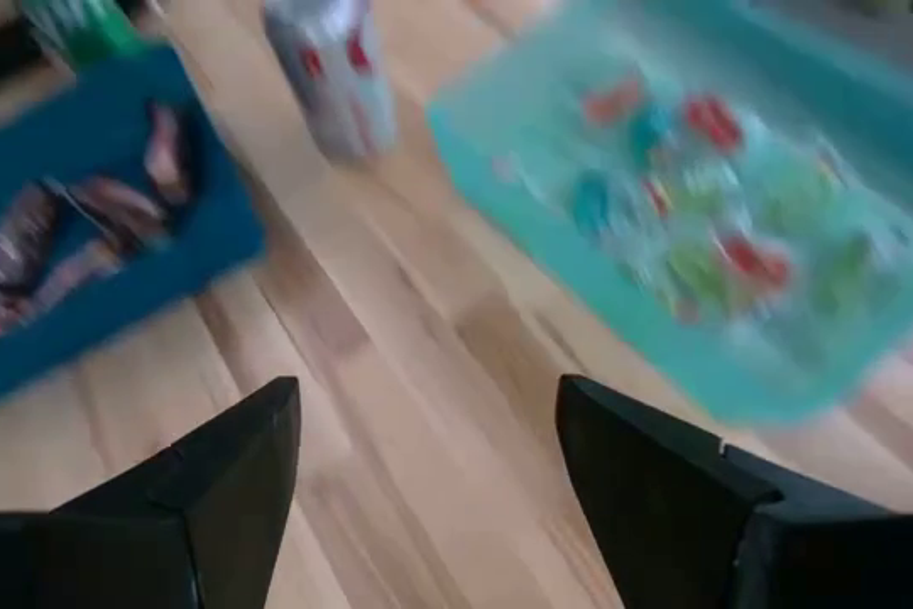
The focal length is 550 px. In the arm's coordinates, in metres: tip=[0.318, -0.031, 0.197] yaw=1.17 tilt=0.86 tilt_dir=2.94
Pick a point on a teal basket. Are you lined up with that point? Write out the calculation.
Teal basket: pixel (815, 85)
Spot straight below the gripper: (491, 515)
Error right in the picture: about 0.207 m
Error up in the picture: about 0.224 m
Picture right, in the arm's axes = (cos(yaw), sin(yaw)) = (cos(1.17), sin(1.17)) = (0.390, 0.921)
Picture up, in the arm's axes = (-sin(yaw), cos(yaw)) = (-0.921, 0.390)
Move = error right * picture right + error up * picture up = 0.207 * (0.390, 0.921) + 0.224 * (-0.921, 0.390) = (-0.126, 0.278) m
Goal = tip + move = (0.318, -0.031) + (-0.126, 0.278) = (0.192, 0.247) m
Length of the move = sqrt((-0.126)^2 + 0.278^2) = 0.305 m
Lined up (within 0.02 m)? 0.305 >= 0.02, so no
